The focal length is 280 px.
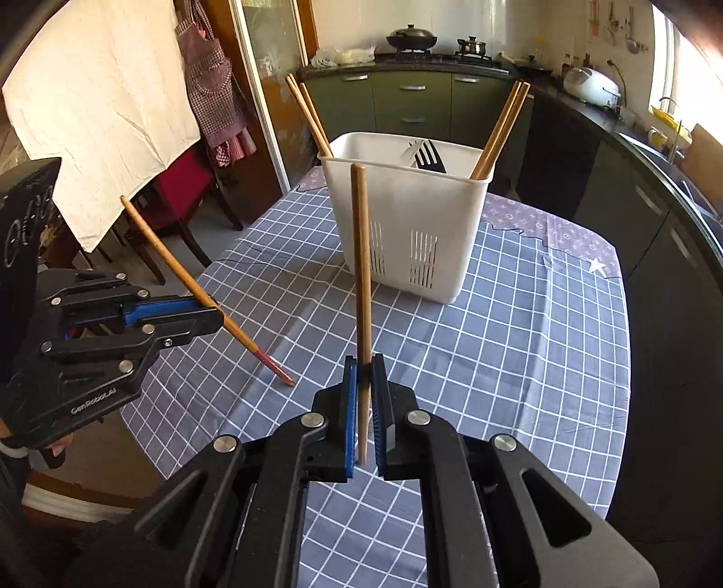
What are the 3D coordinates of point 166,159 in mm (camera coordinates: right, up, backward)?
(-759, 544, -797)

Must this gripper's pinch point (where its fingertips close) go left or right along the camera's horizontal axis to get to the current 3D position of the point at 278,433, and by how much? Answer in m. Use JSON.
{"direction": "left", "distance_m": 0.025}

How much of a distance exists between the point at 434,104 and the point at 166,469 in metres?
1.889

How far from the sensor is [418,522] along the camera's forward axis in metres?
0.174

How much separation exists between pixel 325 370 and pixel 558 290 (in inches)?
11.91

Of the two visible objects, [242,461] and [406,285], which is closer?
[242,461]

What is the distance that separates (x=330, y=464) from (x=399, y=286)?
260 millimetres

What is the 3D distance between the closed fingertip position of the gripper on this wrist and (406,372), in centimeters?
14.3

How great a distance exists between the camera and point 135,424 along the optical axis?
24.2 cm

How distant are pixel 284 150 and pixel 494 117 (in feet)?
4.210

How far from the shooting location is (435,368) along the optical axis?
0.259 m

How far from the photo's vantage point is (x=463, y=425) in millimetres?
222

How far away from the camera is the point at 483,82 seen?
113.8 centimetres

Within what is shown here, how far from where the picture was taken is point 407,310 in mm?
302

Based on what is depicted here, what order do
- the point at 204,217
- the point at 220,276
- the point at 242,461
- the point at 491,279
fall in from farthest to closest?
the point at 204,217
the point at 220,276
the point at 491,279
the point at 242,461

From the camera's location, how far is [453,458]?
2.42 inches

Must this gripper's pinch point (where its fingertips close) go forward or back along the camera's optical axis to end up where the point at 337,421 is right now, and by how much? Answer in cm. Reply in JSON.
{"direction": "back", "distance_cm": 4.6}

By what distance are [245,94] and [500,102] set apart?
1429 mm

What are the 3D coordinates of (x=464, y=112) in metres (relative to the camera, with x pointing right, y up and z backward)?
(0.644, 1.139, -1.338)

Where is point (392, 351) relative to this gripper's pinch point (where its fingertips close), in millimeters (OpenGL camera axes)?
(32, -17, -147)

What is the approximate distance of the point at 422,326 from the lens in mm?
289

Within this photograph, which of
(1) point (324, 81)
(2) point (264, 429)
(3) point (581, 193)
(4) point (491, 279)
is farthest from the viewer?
(1) point (324, 81)

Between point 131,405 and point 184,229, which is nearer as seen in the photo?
point 131,405

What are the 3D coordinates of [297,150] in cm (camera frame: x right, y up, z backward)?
(-35.9, 86.1, -143.6)

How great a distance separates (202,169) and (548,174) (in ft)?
5.769

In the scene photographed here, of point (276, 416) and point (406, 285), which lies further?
point (406, 285)

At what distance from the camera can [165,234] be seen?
1146 millimetres
